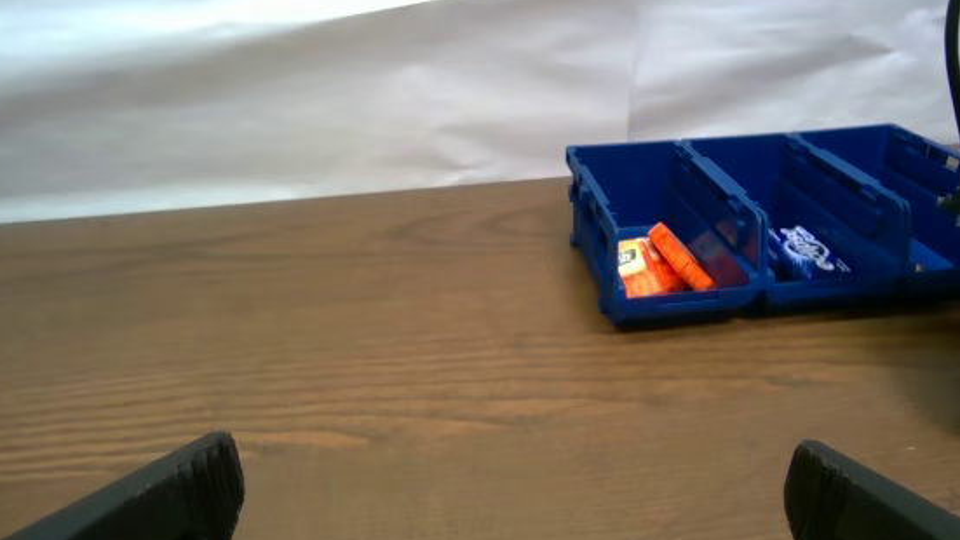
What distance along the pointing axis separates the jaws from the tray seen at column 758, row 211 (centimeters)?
27.8

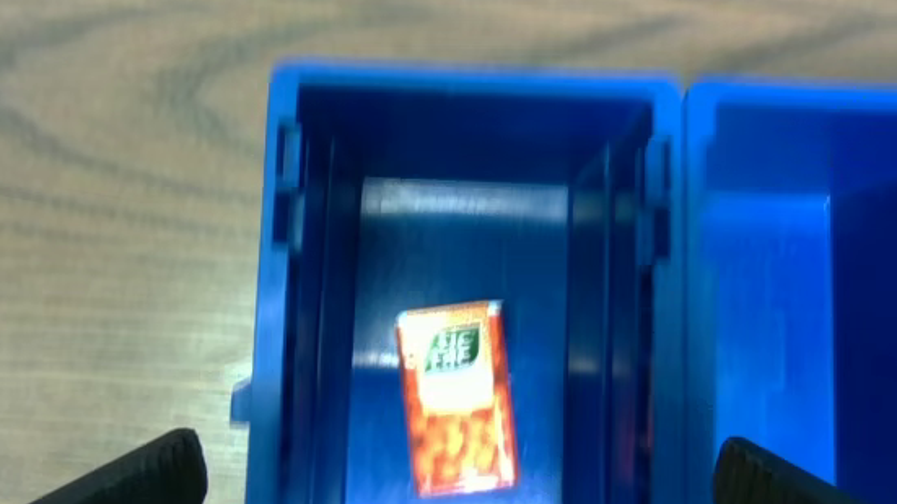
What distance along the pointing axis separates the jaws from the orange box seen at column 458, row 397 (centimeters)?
6.5

